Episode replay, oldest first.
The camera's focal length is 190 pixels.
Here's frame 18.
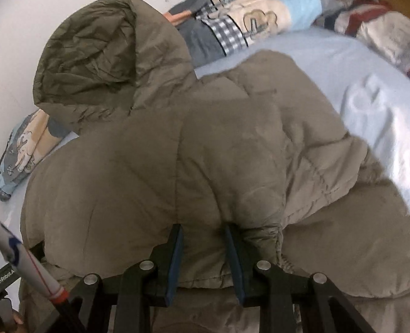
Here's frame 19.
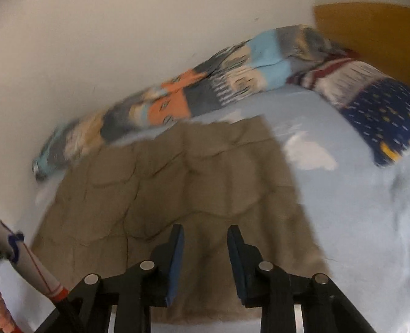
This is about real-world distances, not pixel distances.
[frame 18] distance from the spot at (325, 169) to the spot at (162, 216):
11.4 centimetres
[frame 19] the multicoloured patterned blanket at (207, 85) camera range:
67.7 centimetres
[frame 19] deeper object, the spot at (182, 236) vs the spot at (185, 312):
the spot at (185, 312)
